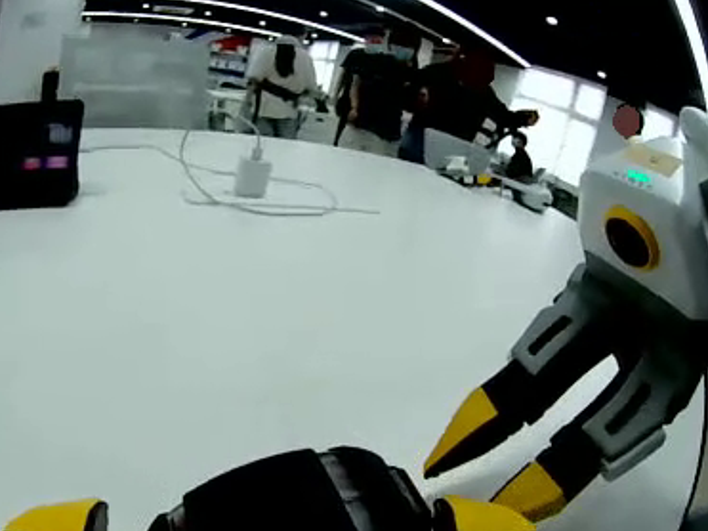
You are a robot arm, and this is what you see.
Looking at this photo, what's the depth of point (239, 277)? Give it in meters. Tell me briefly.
Approximately 0.350 metres.
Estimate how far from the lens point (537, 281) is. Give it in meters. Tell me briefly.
Maybe 0.620 metres.
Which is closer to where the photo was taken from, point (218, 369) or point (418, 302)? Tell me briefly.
Closer: point (218, 369)
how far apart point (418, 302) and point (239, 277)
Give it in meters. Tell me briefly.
approx 0.181 metres
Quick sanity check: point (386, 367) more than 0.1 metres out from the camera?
Yes.
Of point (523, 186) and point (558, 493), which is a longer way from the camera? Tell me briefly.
Point (523, 186), I'd say.
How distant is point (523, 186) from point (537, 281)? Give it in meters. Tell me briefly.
That's roughly 0.942 metres.
